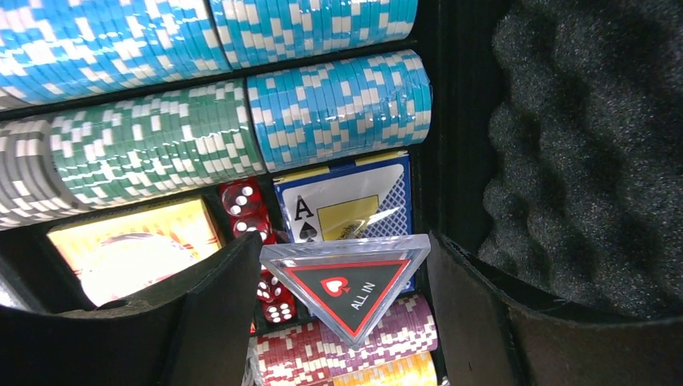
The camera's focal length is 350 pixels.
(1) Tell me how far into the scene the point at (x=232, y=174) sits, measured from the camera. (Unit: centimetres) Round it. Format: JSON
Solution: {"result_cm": 14}
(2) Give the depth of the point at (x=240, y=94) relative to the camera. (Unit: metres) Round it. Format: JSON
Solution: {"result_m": 0.13}
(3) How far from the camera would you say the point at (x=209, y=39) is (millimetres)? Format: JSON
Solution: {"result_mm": 111}
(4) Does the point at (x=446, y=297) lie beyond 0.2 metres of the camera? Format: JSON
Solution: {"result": false}
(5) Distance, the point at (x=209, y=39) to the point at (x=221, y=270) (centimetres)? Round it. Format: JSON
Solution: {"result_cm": 7}
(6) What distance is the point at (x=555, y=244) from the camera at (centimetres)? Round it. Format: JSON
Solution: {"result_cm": 14}
